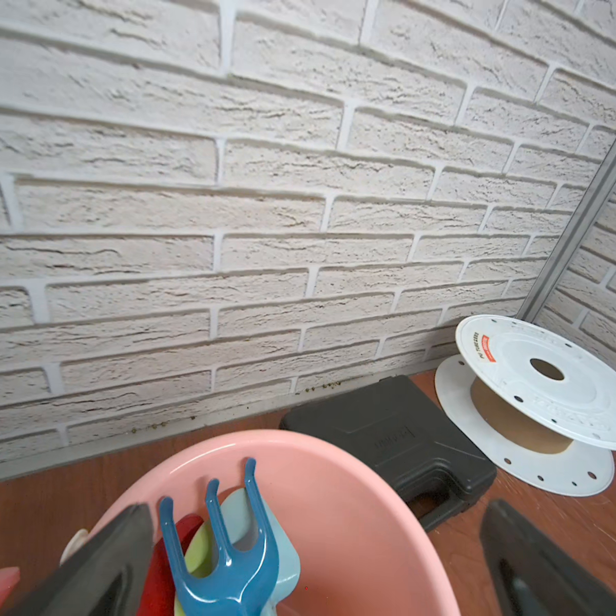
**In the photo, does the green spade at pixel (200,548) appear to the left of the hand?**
Yes.

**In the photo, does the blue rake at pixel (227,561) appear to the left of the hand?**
Yes.

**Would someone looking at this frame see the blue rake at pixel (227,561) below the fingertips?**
Yes.

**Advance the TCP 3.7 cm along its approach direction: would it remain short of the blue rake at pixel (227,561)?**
Yes.

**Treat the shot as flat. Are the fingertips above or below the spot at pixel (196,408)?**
Below.

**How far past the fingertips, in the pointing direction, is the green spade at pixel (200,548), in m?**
0.091

